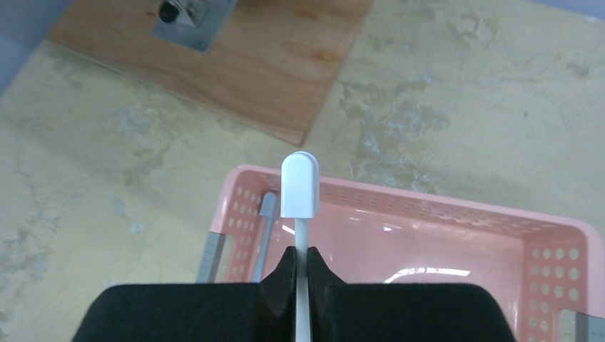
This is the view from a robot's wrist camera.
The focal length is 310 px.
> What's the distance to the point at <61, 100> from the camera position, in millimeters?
444mm
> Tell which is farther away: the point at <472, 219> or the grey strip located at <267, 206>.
the grey strip located at <267, 206>
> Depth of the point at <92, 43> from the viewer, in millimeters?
447mm
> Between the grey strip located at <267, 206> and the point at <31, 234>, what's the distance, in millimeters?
325mm
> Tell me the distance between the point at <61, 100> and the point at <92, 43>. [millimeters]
93mm
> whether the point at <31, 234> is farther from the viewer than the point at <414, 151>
yes
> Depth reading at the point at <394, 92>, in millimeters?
363mm
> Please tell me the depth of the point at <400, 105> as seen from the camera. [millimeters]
358mm
